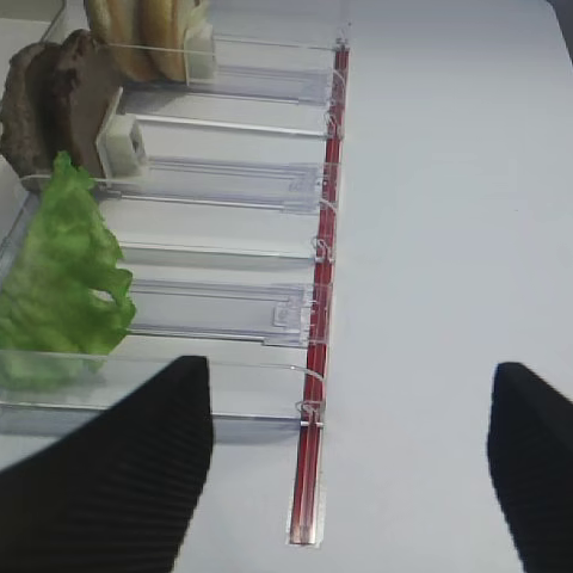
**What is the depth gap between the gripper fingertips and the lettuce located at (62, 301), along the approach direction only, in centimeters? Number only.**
14.2

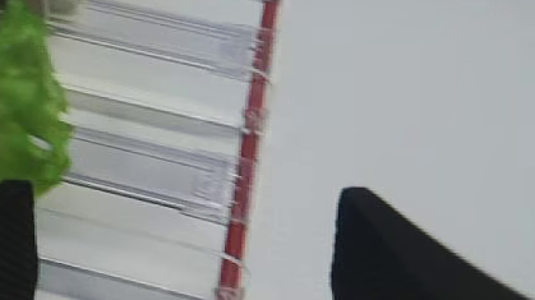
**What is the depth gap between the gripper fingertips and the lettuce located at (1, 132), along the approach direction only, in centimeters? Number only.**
15.8

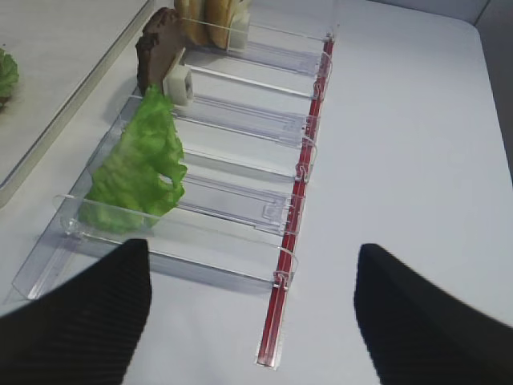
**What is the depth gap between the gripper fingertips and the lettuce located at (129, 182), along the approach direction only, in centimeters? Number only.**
16.2

